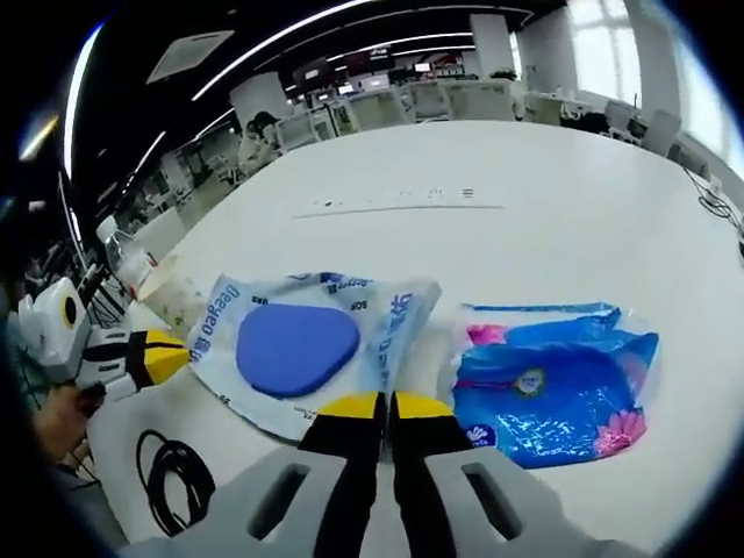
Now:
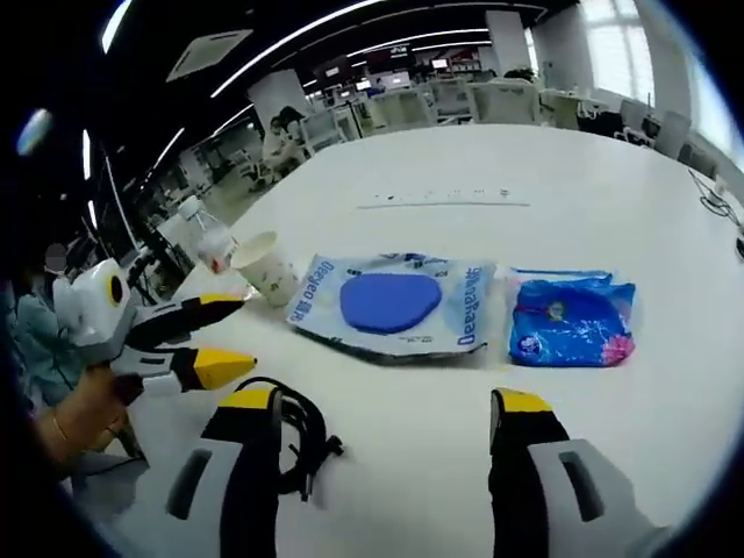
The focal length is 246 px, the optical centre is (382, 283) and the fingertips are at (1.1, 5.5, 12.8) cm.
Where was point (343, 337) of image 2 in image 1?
[231, 398]
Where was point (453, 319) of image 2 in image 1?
[370, 380]
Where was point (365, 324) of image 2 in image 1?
[258, 382]
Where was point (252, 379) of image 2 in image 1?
[149, 431]
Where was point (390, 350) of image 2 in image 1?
[281, 429]
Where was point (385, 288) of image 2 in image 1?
[289, 326]
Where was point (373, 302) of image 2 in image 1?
[273, 347]
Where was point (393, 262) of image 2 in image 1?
[304, 285]
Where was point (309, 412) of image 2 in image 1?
[199, 473]
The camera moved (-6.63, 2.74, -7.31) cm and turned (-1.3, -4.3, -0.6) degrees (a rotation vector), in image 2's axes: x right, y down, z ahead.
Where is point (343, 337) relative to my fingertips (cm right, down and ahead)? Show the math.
Same point in image 1: (231, 398)
Lens distortion: too large to triangulate
Depth by eye ≈ 22.8 cm
Right of the camera ≈ -3.7 cm
Down from the camera ≈ 5.2 cm
From the fingertips = (right, down, depth) − fingertips = (-3.7, 5.2, 22.8) − (1.1, 5.5, 12.8) = (-4.8, -0.3, 10.0) cm
Would closing now pinch that exact spot? no
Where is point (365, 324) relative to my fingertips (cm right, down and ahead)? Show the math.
Same point in image 1: (258, 382)
Lens distortion: too large to triangulate
Depth by eye ≈ 23.2 cm
Right of the camera = (x − centre x) × depth / focal length = (365 − 382) × 23.2 / 246 = -1.6 cm
Down from the camera = (y − centre y) × depth / focal length = (324 − 283) × 23.2 / 246 = 3.9 cm
From the fingertips = (right, down, depth) − fingertips = (-1.6, 3.9, 23.2) − (1.1, 5.5, 12.8) = (-2.7, -1.6, 10.4) cm
Would closing now pinch that exact spot? no
